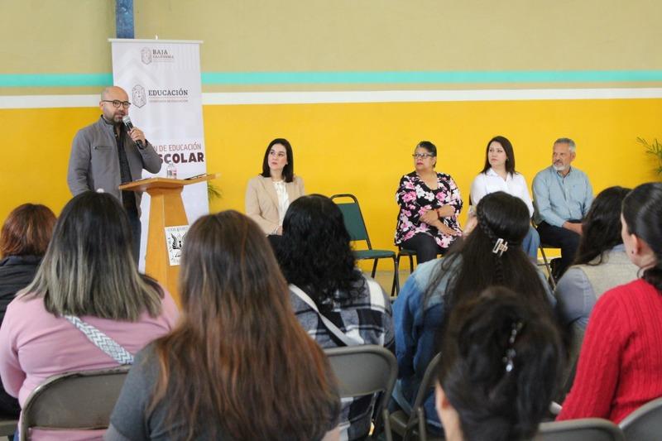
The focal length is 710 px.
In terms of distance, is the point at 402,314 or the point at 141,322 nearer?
the point at 141,322

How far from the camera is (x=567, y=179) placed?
5945 millimetres

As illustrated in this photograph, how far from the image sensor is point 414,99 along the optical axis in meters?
6.80

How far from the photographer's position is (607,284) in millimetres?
2168

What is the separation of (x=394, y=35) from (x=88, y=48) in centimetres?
275

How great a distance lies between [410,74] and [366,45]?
50cm

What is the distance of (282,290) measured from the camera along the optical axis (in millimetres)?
1338

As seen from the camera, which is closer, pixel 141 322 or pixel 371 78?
pixel 141 322

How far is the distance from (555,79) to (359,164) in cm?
214

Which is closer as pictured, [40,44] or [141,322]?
[141,322]

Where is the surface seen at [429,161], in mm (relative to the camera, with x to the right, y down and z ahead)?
(783, -465, 5629)

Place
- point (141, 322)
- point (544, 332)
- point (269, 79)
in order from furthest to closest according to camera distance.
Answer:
1. point (269, 79)
2. point (141, 322)
3. point (544, 332)

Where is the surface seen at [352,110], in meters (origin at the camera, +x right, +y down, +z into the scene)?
(0.21, -1.04, 6.71)

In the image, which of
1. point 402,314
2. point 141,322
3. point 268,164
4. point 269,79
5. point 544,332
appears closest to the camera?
point 544,332

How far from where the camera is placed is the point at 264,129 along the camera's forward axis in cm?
654

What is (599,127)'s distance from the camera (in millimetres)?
7098

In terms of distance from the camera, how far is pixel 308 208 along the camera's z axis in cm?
211

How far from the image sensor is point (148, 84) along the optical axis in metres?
5.79

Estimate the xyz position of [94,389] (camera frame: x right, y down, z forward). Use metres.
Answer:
(-0.54, 0.39, 1.63)

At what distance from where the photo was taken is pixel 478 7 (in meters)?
6.82

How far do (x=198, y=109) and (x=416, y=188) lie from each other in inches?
76.5

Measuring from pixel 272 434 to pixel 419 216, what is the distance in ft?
14.2

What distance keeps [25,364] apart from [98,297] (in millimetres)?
243
